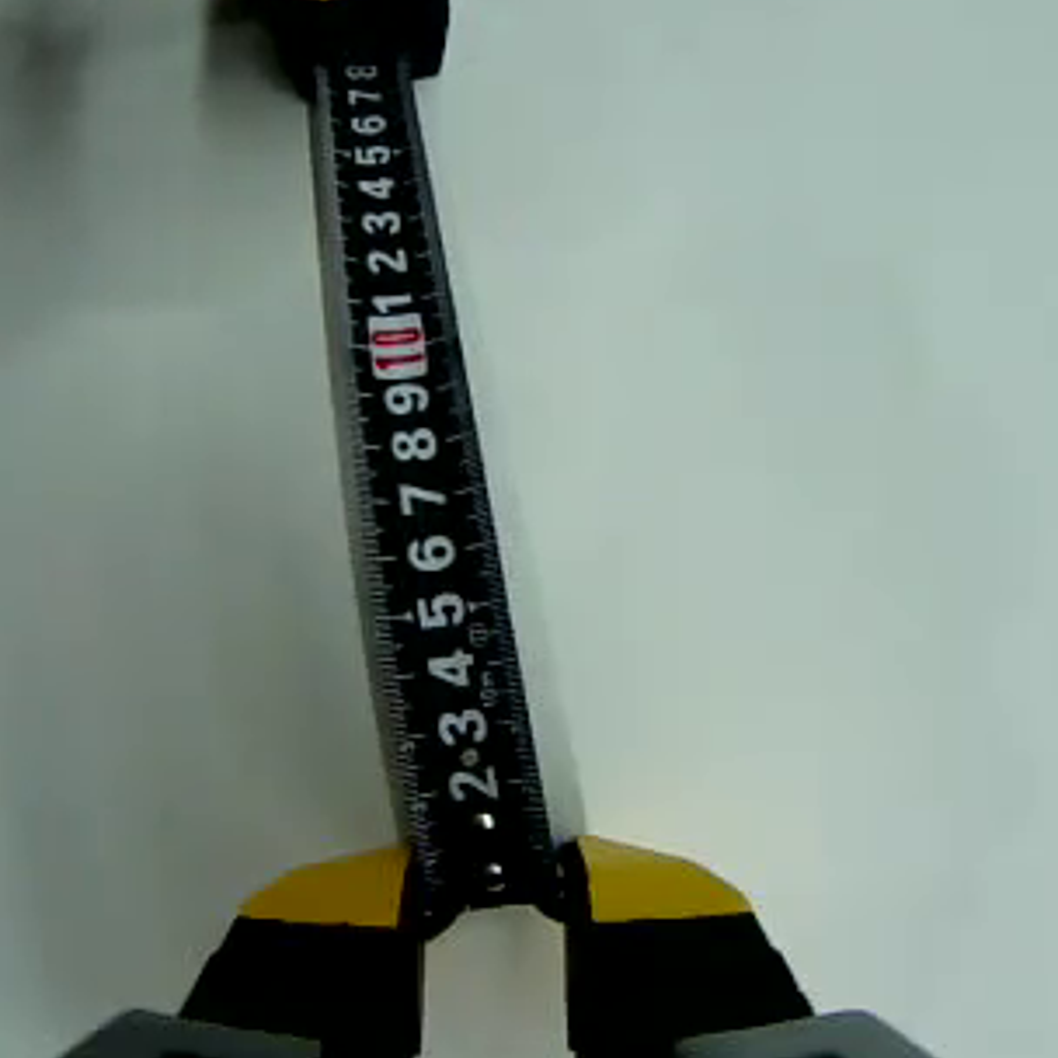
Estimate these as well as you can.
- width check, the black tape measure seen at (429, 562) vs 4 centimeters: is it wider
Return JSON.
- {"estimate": false}
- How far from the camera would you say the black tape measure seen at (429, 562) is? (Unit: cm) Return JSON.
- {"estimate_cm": 12.3}
